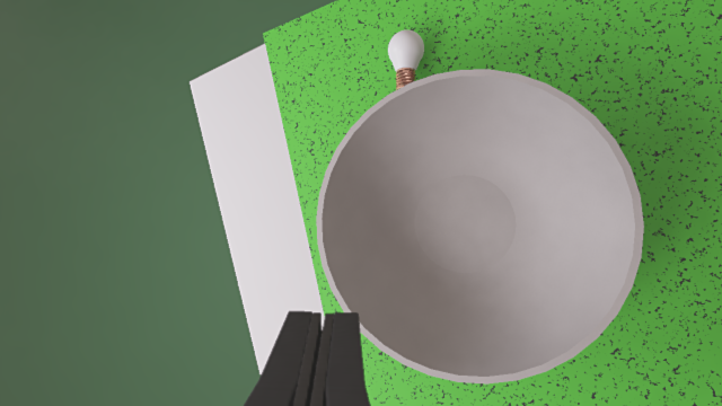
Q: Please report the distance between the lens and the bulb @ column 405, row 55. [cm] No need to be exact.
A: I'd estimate 22 centimeters.
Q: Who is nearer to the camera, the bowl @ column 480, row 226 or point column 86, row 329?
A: The bowl @ column 480, row 226, it seems.
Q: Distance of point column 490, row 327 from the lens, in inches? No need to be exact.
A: Estimated at 8 inches.
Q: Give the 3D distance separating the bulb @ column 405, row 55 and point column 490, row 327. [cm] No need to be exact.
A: It's about 16 centimeters.
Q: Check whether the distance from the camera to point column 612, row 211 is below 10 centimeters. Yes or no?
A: No
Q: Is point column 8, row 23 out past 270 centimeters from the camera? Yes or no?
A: No
